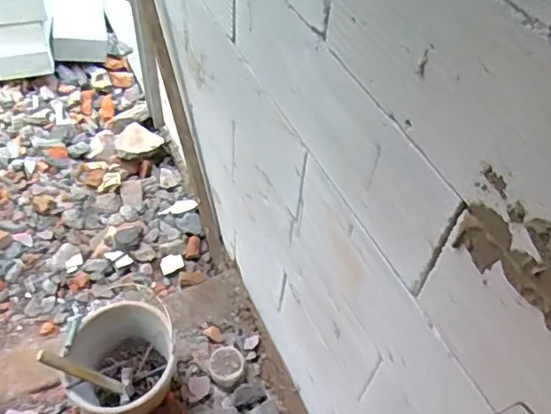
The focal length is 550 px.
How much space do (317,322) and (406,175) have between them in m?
0.540

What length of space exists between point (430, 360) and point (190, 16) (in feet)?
3.079

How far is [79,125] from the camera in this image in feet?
6.893

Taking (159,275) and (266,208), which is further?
(159,275)

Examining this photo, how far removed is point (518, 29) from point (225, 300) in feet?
4.357

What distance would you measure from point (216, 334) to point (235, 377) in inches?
6.41

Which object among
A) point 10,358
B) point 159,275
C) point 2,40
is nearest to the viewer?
point 10,358

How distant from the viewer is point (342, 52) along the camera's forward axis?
71.8 cm

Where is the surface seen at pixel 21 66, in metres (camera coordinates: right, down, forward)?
(-0.976, -0.542, 2.068)

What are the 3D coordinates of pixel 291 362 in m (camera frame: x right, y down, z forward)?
(0.040, 0.405, 1.456)

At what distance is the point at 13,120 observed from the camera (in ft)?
6.633

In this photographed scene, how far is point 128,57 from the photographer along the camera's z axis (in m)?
2.330

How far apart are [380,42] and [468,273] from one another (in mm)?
275

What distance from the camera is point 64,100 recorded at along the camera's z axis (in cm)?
214.5

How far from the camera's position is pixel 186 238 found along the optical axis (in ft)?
5.923

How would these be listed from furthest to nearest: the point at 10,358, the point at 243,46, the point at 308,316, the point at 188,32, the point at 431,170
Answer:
1. the point at 10,358
2. the point at 188,32
3. the point at 308,316
4. the point at 243,46
5. the point at 431,170

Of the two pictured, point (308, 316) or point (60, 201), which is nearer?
point (308, 316)

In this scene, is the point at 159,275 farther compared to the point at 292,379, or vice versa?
the point at 159,275

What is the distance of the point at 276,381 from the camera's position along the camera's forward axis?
1.525 m

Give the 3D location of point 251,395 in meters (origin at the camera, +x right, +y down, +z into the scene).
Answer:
(-0.066, 0.501, 1.477)

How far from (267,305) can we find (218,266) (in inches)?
14.00

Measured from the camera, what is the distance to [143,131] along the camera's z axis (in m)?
2.023

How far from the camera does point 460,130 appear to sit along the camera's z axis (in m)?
0.550
